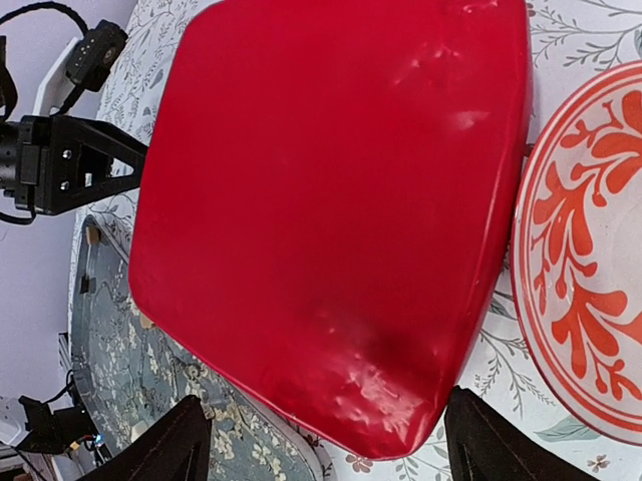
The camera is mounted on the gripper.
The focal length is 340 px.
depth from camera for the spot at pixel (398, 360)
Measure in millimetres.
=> Approximately 103 mm
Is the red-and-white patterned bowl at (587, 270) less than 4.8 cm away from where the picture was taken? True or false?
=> False
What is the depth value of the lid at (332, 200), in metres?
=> Approximately 0.116 m
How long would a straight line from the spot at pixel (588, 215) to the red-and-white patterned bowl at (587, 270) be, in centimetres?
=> Approximately 2.1 cm
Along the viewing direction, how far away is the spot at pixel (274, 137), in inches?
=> Approximately 5.1 in
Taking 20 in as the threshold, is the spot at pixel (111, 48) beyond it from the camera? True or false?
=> False
